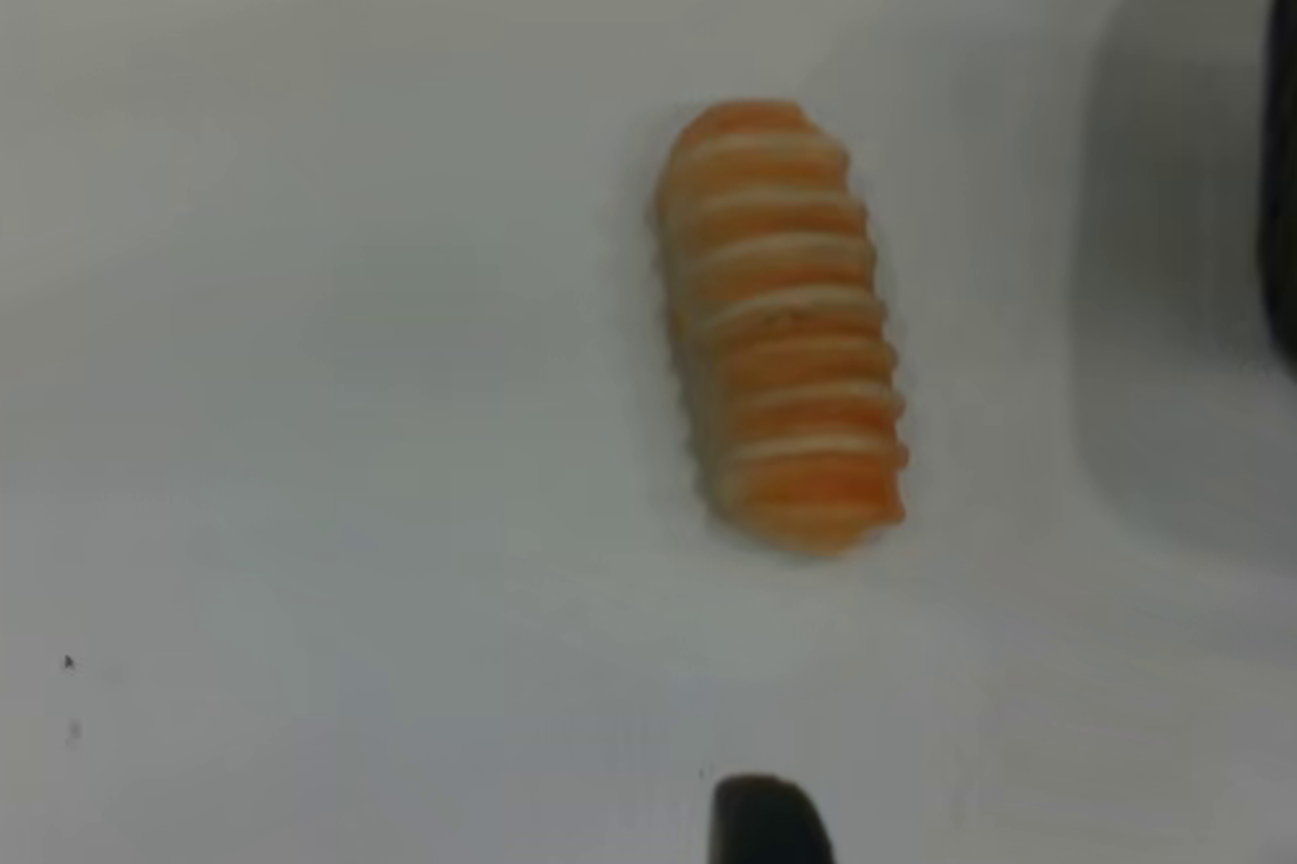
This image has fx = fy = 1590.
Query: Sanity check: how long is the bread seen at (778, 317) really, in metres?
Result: 0.149
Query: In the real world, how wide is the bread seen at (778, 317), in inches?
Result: 2.7
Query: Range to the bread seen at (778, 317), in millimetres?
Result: 477
